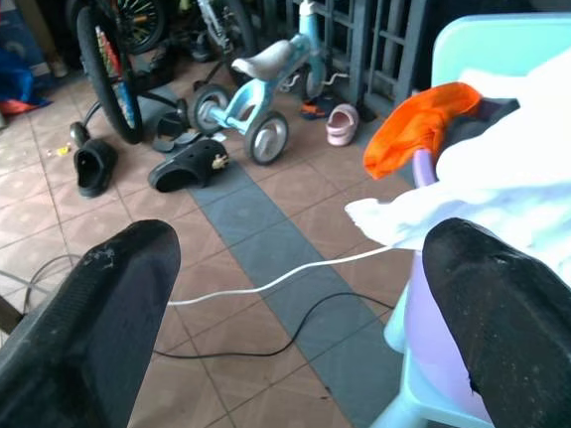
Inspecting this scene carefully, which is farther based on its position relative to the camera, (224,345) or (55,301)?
(224,345)

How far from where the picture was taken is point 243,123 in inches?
49.92

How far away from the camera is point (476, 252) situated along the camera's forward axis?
80 mm

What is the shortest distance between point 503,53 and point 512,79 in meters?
0.095

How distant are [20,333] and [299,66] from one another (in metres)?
1.376

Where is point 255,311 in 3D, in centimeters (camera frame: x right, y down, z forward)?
(-6.9, 22.9, 94.2)

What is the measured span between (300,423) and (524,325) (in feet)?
2.680

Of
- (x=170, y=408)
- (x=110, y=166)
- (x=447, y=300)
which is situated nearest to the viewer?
(x=447, y=300)

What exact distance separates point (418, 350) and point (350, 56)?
111.0 centimetres

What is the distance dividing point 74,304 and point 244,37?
1.434 m

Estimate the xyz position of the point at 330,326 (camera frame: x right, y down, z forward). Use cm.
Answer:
(10.2, 25.4, 90.5)

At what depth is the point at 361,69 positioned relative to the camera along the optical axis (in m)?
1.328

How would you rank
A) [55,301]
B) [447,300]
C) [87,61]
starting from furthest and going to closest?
[87,61]
[447,300]
[55,301]

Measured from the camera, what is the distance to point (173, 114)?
1.418 m

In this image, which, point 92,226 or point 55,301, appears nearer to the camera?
point 55,301

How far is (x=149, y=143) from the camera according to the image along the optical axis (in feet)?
4.620

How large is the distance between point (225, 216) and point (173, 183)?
0.717ft

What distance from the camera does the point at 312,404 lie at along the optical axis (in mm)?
802

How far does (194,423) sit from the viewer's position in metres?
0.790

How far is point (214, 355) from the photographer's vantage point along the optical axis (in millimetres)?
881

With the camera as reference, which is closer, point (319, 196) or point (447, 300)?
point (447, 300)

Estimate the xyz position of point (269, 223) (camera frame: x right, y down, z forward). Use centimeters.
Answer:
(-4.3, 2.8, 111.6)

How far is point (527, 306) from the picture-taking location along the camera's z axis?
64mm
